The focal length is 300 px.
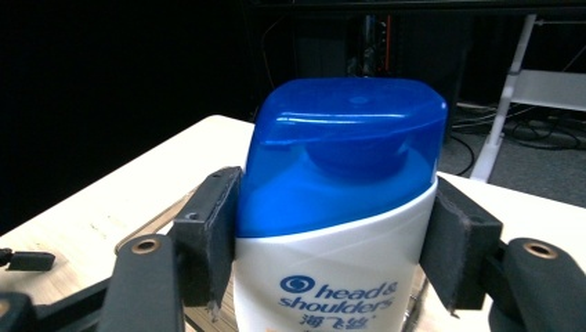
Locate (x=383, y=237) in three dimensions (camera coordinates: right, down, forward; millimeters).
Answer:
(23, 18, 74)

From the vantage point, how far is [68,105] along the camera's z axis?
0.83 metres

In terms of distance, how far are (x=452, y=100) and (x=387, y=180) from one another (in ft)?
4.71

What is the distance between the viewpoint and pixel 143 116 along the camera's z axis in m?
1.01

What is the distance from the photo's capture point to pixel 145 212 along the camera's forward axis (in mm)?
445

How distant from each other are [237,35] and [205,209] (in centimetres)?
129.6

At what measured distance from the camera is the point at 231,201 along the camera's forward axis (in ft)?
0.28

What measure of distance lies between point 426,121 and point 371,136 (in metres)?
0.01

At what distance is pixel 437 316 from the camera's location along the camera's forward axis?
27.4cm

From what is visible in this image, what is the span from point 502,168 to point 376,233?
1.67m

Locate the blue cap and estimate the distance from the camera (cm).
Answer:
(346, 151), 6.7 cm

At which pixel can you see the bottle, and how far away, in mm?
[332, 275], 77 mm

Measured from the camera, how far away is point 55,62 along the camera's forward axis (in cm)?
77.7

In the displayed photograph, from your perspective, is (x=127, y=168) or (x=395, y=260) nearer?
(x=395, y=260)

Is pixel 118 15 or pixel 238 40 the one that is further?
pixel 238 40

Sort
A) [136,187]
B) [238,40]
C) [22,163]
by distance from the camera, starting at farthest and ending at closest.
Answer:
[238,40], [22,163], [136,187]

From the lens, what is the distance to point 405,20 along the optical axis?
1358mm

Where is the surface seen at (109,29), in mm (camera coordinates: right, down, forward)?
(-521, -388, 850)

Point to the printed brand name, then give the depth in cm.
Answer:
[339,293], 8.0 cm

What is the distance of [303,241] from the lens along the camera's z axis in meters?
0.07
